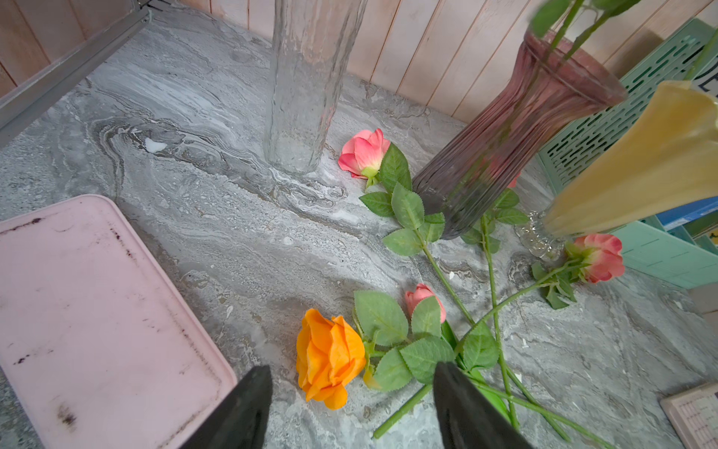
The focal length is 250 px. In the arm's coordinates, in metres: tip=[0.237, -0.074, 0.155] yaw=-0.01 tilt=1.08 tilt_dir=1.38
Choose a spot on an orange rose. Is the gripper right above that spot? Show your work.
Orange rose: pixel (330, 347)
Going straight down, the gripper lands at: (299, 390)
Gap right in the image ≈ 0.014 m
Gap up in the image ≈ 0.024 m
Image right, in the arm's axes = (cos(yaw), sin(yaw)) = (cos(-0.01), sin(-0.01)) = (1.000, -0.010)
Image up, in the arm's axes = (-sin(yaw), cos(yaw)) = (0.010, 1.000)
Move = gap right · image right + gap up · image up = 0.014 · (1.000, -0.010) + 0.024 · (0.010, 1.000) = (0.014, 0.024) m
Goal = tip + move = (0.237, -0.074) + (0.014, 0.024) = (0.251, -0.050) m
Distance to move = √(0.014² + 0.024²) = 0.028 m
Lined up (within 0.02 m)? 0.028 ≥ 0.02, so no
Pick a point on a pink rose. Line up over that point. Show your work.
Pink rose: pixel (365, 148)
Going straight down, the gripper lands at: (299, 390)
Gap right in the image ≈ 0.051 m
Gap up in the image ≈ 0.251 m
Image right, in the arm's axes = (cos(yaw), sin(yaw)) = (cos(-0.01), sin(-0.01)) = (1.000, -0.010)
Image up, in the arm's axes = (-sin(yaw), cos(yaw)) = (0.010, 1.000)
Move = gap right · image right + gap up · image up = 0.051 · (1.000, -0.010) + 0.251 · (0.010, 1.000) = (0.054, 0.250) m
Goal = tip + move = (0.237, -0.074) + (0.054, 0.250) = (0.291, 0.176) m
Distance to move = √(0.054² + 0.250²) = 0.256 m
Lined up before the move (within 0.02 m)? 0.256 ≥ 0.02, so no
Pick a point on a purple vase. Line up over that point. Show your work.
Purple vase: pixel (557, 91)
Going straight down, the gripper lands at: (299, 390)
Gap right in the image ≈ 0.154 m
Gap up in the image ≈ 0.185 m
Image right, in the arm's axes = (cos(yaw), sin(yaw)) = (cos(-0.01), sin(-0.01)) = (1.000, -0.010)
Image up, in the arm's axes = (-sin(yaw), cos(yaw)) = (0.010, 1.000)
Move = gap right · image right + gap up · image up = 0.154 · (1.000, -0.010) + 0.185 · (0.010, 1.000) = (0.156, 0.183) m
Goal = tip + move = (0.237, -0.074) + (0.156, 0.183) = (0.393, 0.109) m
Distance to move = √(0.156² + 0.183²) = 0.240 m
Lined up before the move (within 0.02 m)? 0.240 ≥ 0.02, so no
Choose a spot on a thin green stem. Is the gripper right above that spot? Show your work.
Thin green stem: pixel (415, 399)
Going straight down, the gripper lands at: (299, 390)
Gap right in the image ≈ 0.106 m
Gap up in the image ≈ -0.006 m
Image right, in the arm's axes = (cos(yaw), sin(yaw)) = (cos(-0.01), sin(-0.01)) = (1.000, -0.010)
Image up, in the arm's axes = (-sin(yaw), cos(yaw)) = (0.010, 1.000)
Move = gap right · image right + gap up · image up = 0.106 · (1.000, -0.010) + (-0.006) · (0.010, 1.000) = (0.106, -0.007) m
Goal = tip + move = (0.237, -0.074) + (0.106, -0.007) = (0.343, -0.081) m
Distance to move = √(0.106² + (-0.007)²) = 0.106 m
Lined up (within 0.02 m)? 0.106 ≥ 0.02, so no
